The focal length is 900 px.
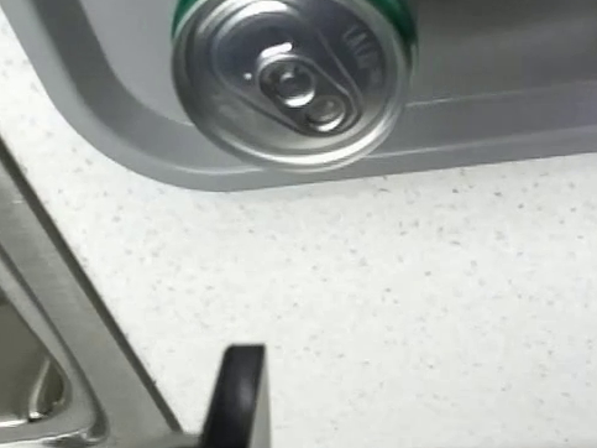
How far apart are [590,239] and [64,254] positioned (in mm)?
234

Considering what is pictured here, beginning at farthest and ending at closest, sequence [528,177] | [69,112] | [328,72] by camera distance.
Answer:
[528,177], [69,112], [328,72]

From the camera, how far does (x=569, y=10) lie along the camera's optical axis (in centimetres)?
30.1

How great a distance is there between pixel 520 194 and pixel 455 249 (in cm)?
4.1

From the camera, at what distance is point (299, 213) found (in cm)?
38.4

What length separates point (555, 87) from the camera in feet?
1.056

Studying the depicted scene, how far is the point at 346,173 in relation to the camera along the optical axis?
348mm

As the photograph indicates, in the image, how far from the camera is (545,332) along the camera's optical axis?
1.386ft

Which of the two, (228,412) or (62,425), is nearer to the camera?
(228,412)

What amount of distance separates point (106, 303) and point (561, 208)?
217 millimetres

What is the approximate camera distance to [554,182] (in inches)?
14.08

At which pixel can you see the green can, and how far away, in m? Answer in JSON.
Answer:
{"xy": [298, 37], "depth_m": 0.196}

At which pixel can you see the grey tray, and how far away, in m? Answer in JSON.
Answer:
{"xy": [530, 12], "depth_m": 0.302}

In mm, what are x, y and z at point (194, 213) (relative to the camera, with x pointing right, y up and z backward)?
(-44, 4, -390)

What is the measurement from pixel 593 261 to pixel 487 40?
0.415 feet

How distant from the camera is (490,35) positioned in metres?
0.310

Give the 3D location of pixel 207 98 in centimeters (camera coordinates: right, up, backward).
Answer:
(-2.1, 2.9, -21.0)

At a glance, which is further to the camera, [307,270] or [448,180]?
[307,270]

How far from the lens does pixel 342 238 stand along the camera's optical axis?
39.1 cm
